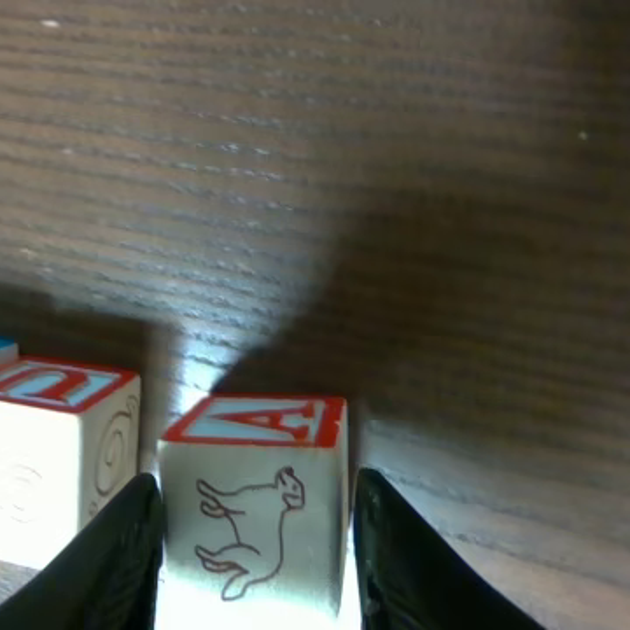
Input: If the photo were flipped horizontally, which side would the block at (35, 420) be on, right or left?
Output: right
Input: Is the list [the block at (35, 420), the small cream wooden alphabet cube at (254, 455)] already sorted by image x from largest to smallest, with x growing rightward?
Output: no
